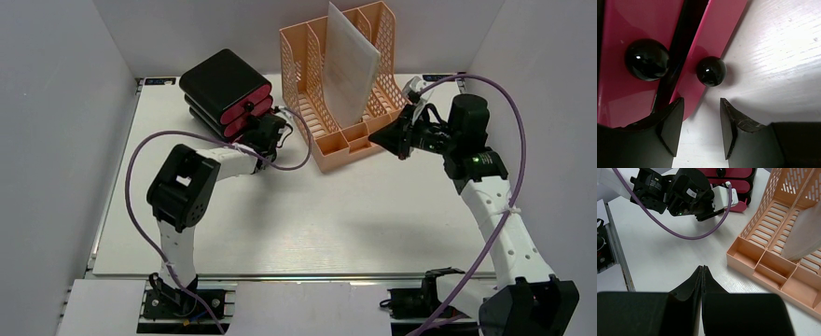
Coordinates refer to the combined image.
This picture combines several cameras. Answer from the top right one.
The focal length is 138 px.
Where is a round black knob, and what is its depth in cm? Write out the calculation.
Pixel: (711, 71)
Edge pixels: (696, 71), (726, 71)
Apparent span = 726 − 696 = 30 px
Physical span ≈ 2.8 cm
Depth = focal length × physical span / apparent span = 138 × 2.8 / 30 = 12.9 cm
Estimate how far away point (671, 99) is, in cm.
13.9
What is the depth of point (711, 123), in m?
0.186
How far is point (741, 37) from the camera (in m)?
0.150
